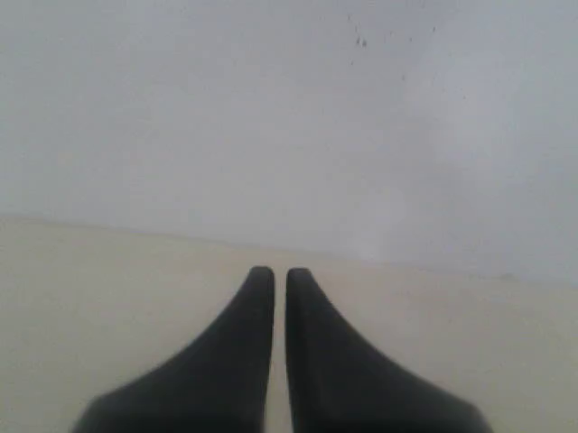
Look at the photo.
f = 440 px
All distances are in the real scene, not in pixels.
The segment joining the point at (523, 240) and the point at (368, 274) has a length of 24.0cm.
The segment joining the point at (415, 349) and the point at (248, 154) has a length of 31.7cm.
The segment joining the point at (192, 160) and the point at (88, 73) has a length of 16.5cm.
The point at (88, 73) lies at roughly 56.4cm from the camera.
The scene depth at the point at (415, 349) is 49.1cm.
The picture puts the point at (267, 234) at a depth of 64.7cm.
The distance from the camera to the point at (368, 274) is 64.0cm.
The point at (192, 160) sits 60.5cm from the camera.
